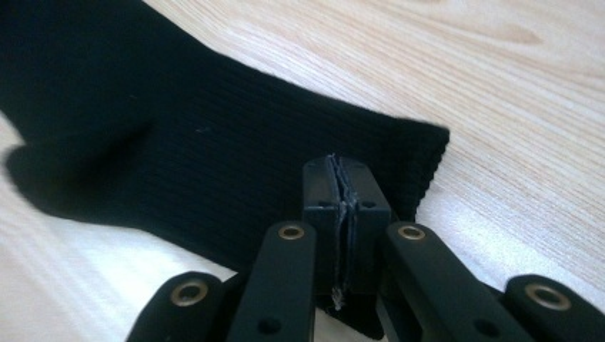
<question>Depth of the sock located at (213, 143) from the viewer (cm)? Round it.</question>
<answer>11 cm</answer>
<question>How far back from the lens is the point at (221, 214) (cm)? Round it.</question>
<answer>10 cm</answer>
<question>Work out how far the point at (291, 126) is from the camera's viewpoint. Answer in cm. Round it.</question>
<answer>12 cm</answer>
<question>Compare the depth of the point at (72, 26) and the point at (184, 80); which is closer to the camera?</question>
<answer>The point at (184, 80)</answer>
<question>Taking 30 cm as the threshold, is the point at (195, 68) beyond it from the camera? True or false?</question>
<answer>False</answer>
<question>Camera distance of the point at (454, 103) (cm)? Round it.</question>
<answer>14 cm</answer>
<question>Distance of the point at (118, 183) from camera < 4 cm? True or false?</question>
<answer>False</answer>
